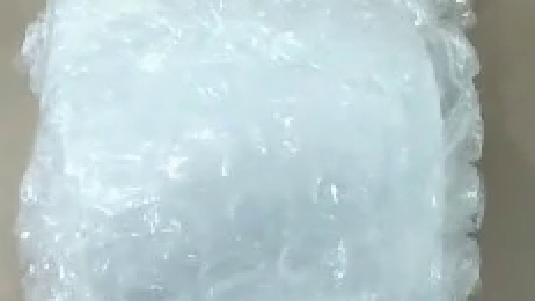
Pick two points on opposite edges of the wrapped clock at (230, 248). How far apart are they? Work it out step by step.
True size ≈ 5.9 cm
Edge pixels: (22, 255), (476, 241)
Size in the image = √((476 − 22)² + (255 − 241)²) = 454 px
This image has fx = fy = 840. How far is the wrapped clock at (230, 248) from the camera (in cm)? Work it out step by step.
Depth = focal length × true size / size in the image = 840 × 5.9 / 454 = 10.9 cm
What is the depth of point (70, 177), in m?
0.099
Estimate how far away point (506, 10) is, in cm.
16.4
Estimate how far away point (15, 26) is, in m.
0.185
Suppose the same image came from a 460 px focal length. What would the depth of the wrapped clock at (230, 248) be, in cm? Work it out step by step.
Depth = focal length × true size / size in the image = 460 × 5.9 / 454 = 6.0 cm
